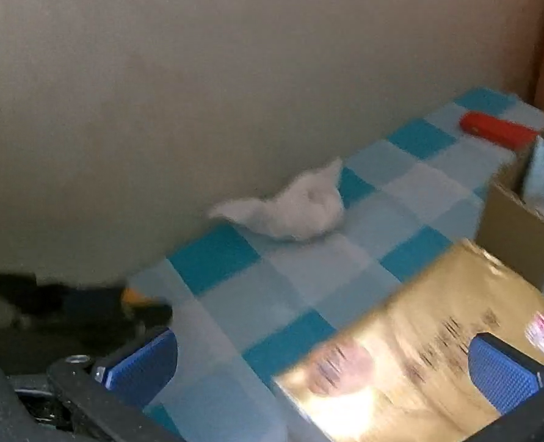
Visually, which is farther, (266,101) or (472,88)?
(472,88)

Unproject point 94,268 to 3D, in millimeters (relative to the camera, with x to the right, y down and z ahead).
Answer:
(-129, 34, 311)

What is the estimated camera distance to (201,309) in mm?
299

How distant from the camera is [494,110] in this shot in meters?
0.438

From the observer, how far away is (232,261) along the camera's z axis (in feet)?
1.076

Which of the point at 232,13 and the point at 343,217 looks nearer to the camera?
the point at 232,13

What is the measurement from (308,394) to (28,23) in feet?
0.751

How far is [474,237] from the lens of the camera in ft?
0.935

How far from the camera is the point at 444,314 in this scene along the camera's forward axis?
0.200m

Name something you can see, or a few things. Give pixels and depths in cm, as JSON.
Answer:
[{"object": "gold tissue pack", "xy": [426, 359], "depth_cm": 18.5}]

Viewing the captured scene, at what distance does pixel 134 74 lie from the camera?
0.254 meters

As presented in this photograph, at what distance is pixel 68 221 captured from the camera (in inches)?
10.98

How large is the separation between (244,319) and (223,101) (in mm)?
146

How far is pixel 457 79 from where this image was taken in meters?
0.448

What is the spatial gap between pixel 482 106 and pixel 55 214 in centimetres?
42.4

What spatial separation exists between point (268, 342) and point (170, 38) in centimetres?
19.4

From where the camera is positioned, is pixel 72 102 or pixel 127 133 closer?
pixel 72 102

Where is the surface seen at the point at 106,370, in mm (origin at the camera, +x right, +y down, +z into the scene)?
(-38, 33, 93)
